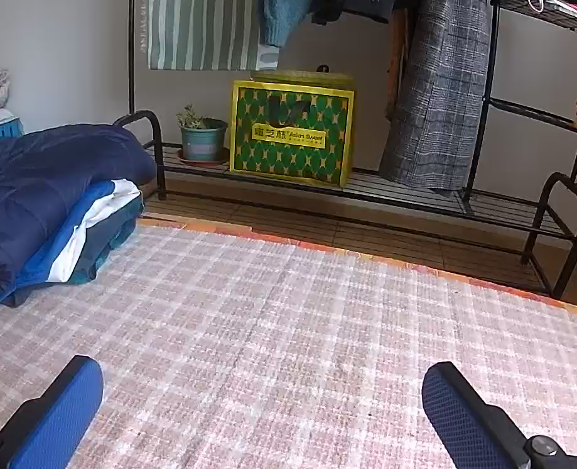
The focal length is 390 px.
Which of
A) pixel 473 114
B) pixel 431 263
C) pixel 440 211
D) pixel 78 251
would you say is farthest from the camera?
pixel 431 263

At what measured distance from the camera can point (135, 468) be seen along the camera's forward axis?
268 millimetres

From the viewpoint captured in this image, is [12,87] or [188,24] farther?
[12,87]

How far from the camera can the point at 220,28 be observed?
101.3cm

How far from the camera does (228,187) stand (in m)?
1.601

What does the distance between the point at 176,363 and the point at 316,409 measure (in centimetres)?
15.3

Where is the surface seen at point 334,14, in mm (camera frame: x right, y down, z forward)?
(150, -666, 1044)

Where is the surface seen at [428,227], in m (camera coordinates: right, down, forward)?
(0.539, -0.029, 1.430)

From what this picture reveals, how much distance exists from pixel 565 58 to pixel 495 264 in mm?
841

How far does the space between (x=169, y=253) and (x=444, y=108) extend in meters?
0.712

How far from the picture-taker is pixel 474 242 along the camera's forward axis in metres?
1.364

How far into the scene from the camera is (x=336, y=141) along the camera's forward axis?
3.387 ft

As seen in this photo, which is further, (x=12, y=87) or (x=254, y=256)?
(x=12, y=87)

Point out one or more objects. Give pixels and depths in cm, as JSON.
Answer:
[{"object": "rug", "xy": [288, 344], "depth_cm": 41.5}, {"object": "green box", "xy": [291, 134], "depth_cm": 105.4}]

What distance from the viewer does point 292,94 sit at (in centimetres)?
100.8

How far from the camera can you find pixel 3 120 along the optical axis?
1.701m

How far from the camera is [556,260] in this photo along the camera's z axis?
1.309m

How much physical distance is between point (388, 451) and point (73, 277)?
1.433 feet
